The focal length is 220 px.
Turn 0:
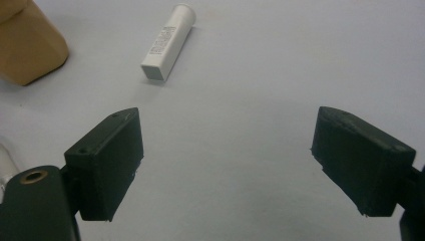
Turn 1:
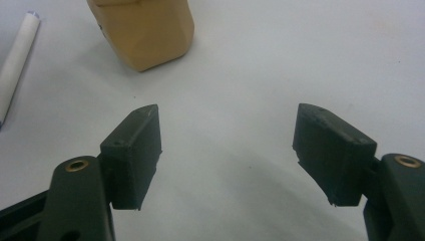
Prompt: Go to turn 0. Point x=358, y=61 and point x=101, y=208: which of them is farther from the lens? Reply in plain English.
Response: Point x=358, y=61, by depth.

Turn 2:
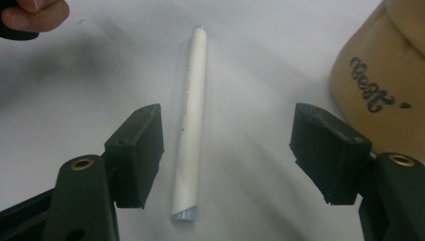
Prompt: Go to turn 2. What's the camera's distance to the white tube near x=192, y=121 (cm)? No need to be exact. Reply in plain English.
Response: 13 centimeters from the camera.

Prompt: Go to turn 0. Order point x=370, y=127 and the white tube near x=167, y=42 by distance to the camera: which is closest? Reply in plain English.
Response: Point x=370, y=127 is nearer the lens.

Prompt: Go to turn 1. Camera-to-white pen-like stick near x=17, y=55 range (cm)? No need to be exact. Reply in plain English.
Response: It's about 19 centimeters away.

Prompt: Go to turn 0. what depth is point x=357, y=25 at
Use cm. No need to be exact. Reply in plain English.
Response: It's roughly 22 centimeters from the lens.

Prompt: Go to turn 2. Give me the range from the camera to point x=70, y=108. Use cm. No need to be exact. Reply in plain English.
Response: 15 centimeters, roughly.

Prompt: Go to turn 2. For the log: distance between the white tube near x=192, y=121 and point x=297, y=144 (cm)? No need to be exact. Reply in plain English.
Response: approx 6 centimeters

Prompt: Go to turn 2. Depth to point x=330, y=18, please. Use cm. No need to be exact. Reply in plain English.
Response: Close to 19 centimeters.

